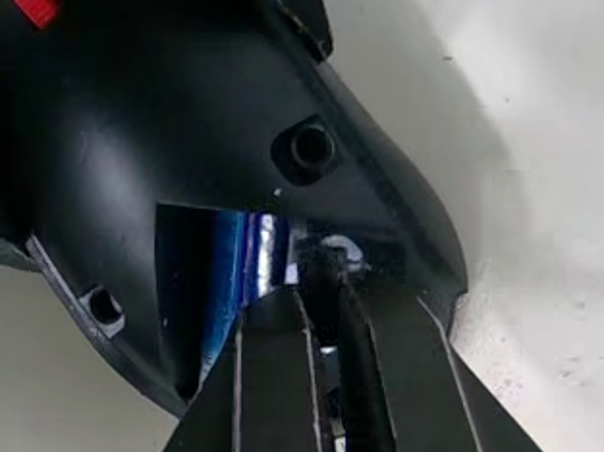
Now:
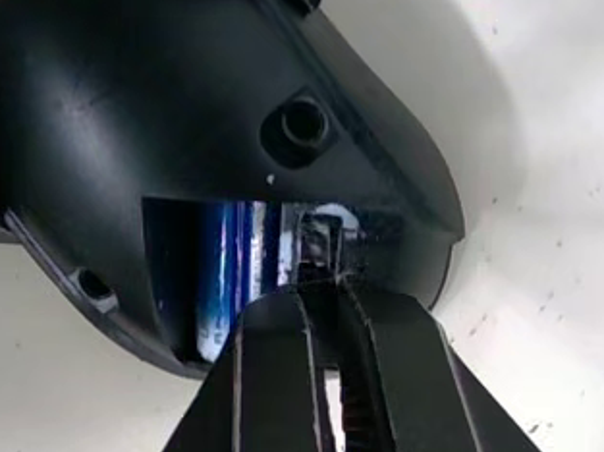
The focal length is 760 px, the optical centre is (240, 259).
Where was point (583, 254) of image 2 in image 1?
[598, 313]
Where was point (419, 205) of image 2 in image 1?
[421, 241]
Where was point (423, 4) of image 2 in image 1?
[431, 72]
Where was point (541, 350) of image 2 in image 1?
[561, 416]
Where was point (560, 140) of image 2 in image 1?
[567, 198]
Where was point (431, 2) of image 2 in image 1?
[438, 70]
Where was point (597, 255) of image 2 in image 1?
out of view
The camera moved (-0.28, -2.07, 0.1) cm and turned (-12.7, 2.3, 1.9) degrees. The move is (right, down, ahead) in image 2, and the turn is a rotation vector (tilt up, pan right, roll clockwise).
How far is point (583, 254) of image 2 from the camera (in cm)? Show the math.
Match in image 1: (598, 313)
Lens distortion: small
With the camera's turn undone = (598, 313) rotated by (12.7, -2.3, -1.9) degrees = (564, 133)
Shift in y = 133 - 254 = -121 px
Pixels from centre = 133 - 259 = -126 px
Depth = (focal length * move down - pixels from centre * move ahead) / shift = (760 * (-2.07) - (-126) * 0.1) / (-121) = (-1573.2 - (-12.6)) / (-121) = -1560.6 / (-121) = 12.9 cm
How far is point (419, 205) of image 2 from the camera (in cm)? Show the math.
Match in image 1: (421, 241)
Lens distortion: small
With the camera's turn undone = (421, 241) rotated by (12.7, -2.3, -1.9) degrees = (391, 64)
Shift in y = 64 - 205 = -141 px
Pixels from centre = 64 - 259 = -195 px
Depth = (focal length * move down - pixels from centre * move ahead) / shift = (760 * (-2.07) - (-195) * 0.1) / (-141) = (-1573.2 - (-19.5)) / (-141) = -1553.7 / (-141) = 11.0 cm
